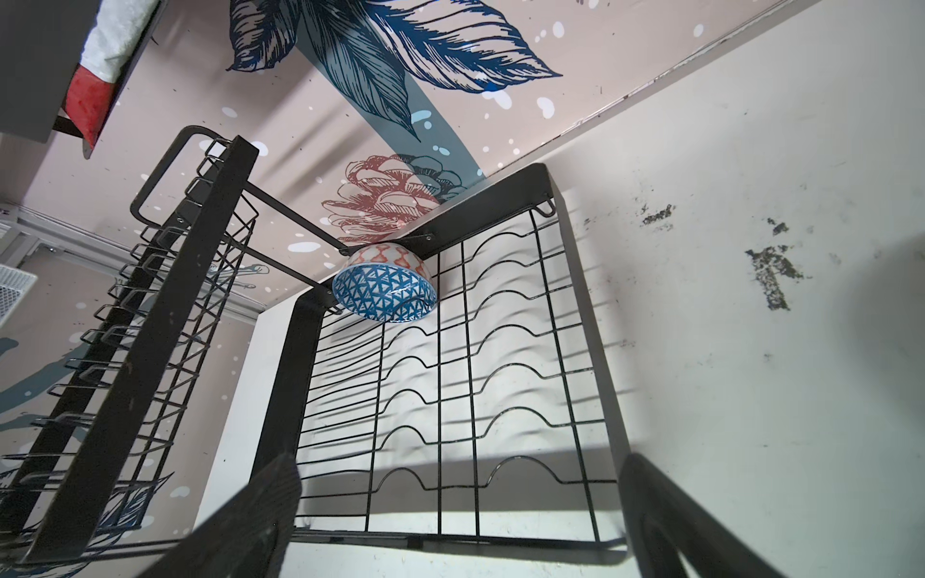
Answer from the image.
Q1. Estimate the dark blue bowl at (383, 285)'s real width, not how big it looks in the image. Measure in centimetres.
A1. Probably around 10.8cm.

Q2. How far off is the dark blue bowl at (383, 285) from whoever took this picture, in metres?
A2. 0.374m, roughly.

